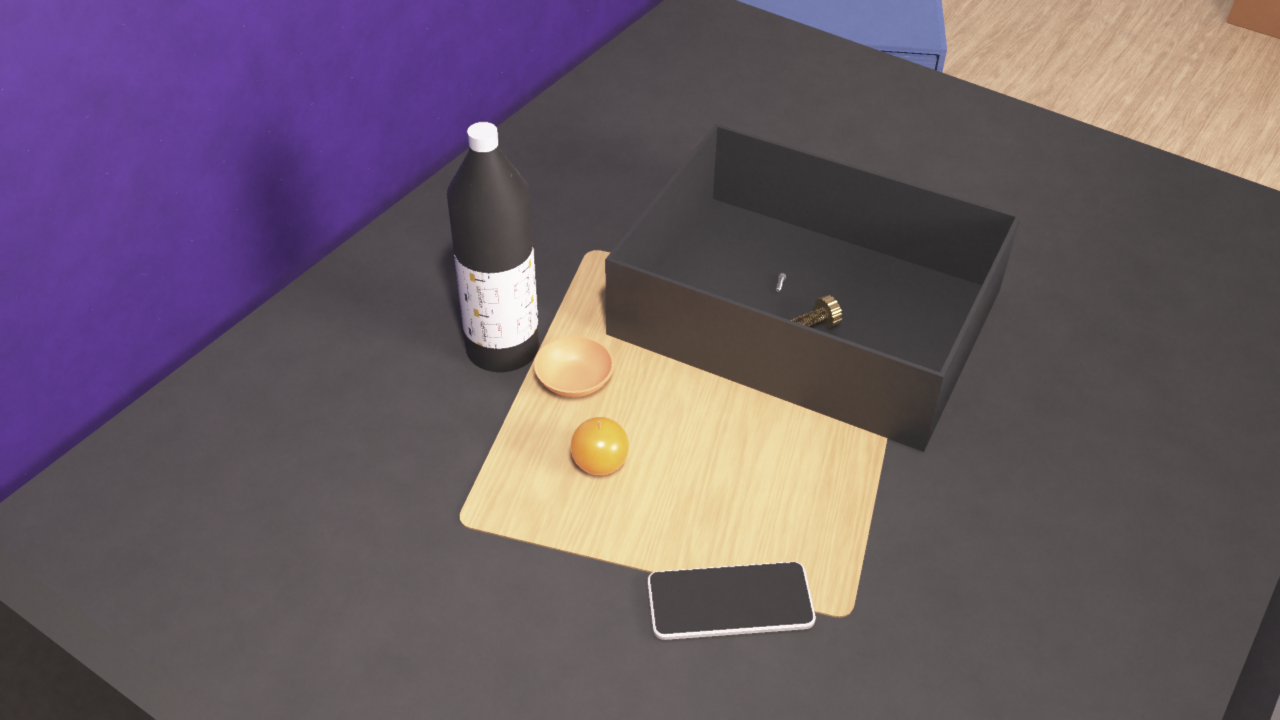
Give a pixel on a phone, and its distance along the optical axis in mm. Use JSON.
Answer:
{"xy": [730, 600], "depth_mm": 1271}

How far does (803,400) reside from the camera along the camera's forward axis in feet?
4.783

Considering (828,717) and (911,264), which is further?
(911,264)

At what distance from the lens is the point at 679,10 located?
2.079 meters

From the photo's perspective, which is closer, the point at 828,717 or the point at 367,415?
the point at 828,717

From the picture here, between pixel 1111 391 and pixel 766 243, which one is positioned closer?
pixel 1111 391

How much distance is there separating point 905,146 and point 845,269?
0.296 meters

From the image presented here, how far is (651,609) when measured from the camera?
1.265 metres

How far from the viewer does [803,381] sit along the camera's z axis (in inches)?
56.60

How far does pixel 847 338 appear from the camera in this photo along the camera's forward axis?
1.541 m

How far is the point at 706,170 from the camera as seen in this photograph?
1.663 metres

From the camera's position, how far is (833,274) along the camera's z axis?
162.2 centimetres

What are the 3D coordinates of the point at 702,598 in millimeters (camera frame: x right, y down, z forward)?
(62, 237, 1273)

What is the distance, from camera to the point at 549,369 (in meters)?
1.492

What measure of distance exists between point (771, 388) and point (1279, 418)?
581mm

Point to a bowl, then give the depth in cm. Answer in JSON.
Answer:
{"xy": [574, 365], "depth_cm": 150.3}

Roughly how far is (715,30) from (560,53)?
10.26 inches

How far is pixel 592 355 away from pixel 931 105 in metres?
0.728

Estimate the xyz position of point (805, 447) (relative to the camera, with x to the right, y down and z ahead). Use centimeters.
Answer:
(18.4, 9.7, 142.3)
